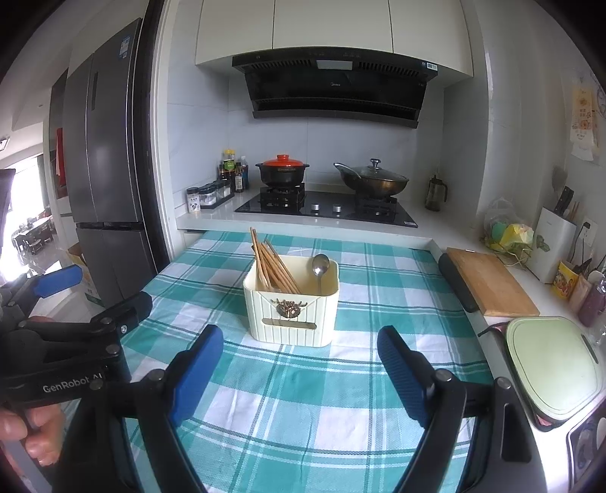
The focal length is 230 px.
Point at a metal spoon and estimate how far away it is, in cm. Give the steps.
Location: (320, 262)
Opposite edges: (318, 290), (322, 254)
Size in pixels = √((322 - 318)² + (290 - 254)²) = 36 px
Real size ≈ 7.3 cm
Distance from the camera = focal length · real size / size in pixels = 230 · 7.3 / 36 = 46.6 cm
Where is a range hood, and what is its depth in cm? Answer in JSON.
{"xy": [341, 82], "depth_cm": 85.5}
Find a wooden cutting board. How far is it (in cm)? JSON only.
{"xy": [497, 293], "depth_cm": 42.0}
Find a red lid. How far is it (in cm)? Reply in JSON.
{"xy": [283, 160], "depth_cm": 99.1}
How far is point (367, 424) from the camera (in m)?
0.280
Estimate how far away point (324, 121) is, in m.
1.122
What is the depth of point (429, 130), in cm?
101.5
